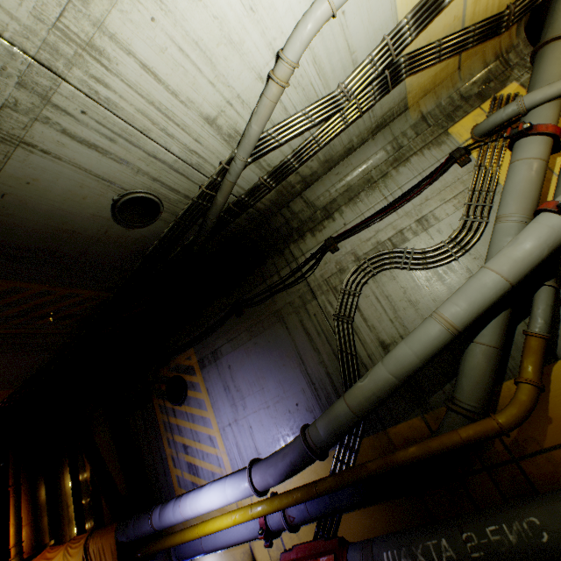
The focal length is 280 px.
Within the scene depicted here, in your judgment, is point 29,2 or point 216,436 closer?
point 29,2

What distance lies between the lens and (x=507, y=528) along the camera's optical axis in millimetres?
3547

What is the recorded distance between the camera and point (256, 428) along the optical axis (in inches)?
264

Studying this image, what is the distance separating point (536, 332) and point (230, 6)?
19.0 feet

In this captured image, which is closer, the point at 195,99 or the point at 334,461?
the point at 195,99

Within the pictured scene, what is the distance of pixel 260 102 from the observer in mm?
4137

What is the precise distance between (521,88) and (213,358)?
29.1 ft

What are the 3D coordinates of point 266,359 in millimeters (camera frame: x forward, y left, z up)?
(6871, 333, -1943)

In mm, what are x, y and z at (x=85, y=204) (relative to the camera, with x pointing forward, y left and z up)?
(4547, 3161, 1229)

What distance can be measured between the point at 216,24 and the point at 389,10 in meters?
2.52

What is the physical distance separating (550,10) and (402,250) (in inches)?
172

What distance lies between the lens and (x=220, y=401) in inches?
288

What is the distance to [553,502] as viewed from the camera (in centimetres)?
348

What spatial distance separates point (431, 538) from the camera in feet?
12.9

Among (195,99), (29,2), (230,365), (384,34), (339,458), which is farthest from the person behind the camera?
(230,365)

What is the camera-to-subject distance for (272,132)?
4.69 m

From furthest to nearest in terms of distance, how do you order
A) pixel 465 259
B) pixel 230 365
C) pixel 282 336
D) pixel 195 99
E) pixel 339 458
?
pixel 230 365 → pixel 282 336 → pixel 339 458 → pixel 465 259 → pixel 195 99

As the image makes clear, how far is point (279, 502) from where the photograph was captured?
5066mm

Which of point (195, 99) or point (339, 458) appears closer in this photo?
point (195, 99)

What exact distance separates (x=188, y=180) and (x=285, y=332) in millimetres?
3930

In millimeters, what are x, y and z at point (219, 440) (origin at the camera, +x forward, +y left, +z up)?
(7145, 1552, -4075)

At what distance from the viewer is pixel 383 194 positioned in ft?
20.2

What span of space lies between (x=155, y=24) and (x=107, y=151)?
5.66ft
